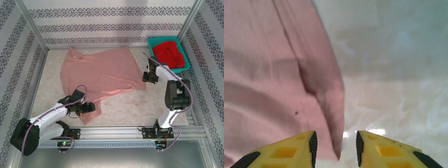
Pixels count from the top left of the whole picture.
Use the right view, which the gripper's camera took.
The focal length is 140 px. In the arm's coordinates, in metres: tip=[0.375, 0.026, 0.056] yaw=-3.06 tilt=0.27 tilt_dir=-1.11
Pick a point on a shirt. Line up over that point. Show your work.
Shirt: at (266, 87)
Going straight down, the gripper lands at: (341, 110)
Gap right in the image ≈ -0.076 m
Gap up in the image ≈ 0.023 m
Image right, in the arm's axes = (cos(yaw), sin(yaw)) = (cos(-3.06), sin(-3.06)) = (-0.997, -0.082)
Image up, in the arm's axes = (-sin(yaw), cos(yaw)) = (0.082, -0.997)
Move = gap right × image right + gap up × image up = -0.076 × (-0.997, -0.082) + 0.023 × (0.082, -0.997) = (0.078, -0.017) m
New position = tip + move = (0.375, 0.026) + (0.078, -0.017) = (0.453, 0.009) m
Length of the move = √(0.078² + (-0.017)²) = 0.080 m
Lined up before the move (within 0.02 m)? 0.080 ≥ 0.02, so no
